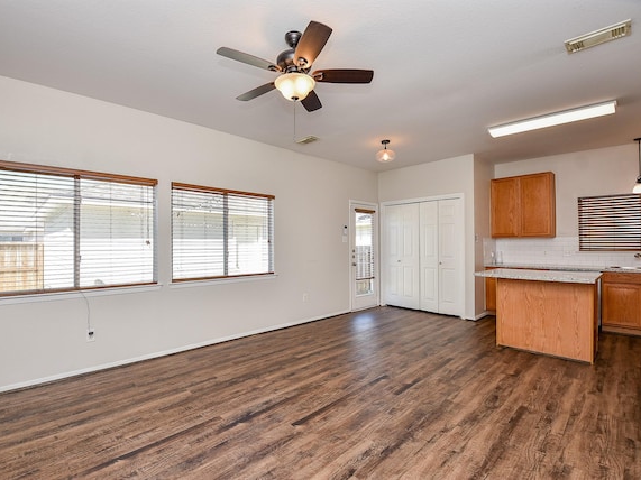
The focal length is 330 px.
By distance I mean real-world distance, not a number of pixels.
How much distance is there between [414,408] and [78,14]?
3713mm

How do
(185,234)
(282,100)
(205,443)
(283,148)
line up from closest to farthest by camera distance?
1. (205,443)
2. (282,100)
3. (185,234)
4. (283,148)

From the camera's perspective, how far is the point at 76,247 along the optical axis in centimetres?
326

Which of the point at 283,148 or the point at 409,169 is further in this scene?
the point at 409,169

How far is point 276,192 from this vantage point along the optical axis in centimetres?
504

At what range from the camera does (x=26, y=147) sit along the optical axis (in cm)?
299

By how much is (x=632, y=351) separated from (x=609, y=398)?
1888 millimetres

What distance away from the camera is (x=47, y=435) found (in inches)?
88.2

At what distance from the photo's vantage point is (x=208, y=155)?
14.0 ft

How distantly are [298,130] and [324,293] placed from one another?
278 cm

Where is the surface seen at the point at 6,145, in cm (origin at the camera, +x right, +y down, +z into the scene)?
(-284, -86, 290)

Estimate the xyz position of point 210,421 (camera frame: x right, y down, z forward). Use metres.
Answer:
(-0.83, 1.36, 2.45)

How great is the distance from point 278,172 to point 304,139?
37.9 inches

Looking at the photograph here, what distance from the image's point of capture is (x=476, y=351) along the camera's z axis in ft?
13.2

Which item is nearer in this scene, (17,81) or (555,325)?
(17,81)

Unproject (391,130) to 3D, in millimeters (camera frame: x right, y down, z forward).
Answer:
(926, -1443, 4377)

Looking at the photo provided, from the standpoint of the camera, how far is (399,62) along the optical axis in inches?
109

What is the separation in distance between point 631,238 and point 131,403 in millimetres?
6968

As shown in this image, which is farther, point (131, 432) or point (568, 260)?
point (568, 260)

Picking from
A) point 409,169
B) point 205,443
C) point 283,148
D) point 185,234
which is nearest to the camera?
point 205,443

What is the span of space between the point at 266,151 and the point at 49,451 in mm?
4023

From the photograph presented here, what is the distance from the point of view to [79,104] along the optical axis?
328cm

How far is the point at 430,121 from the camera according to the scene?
161 inches
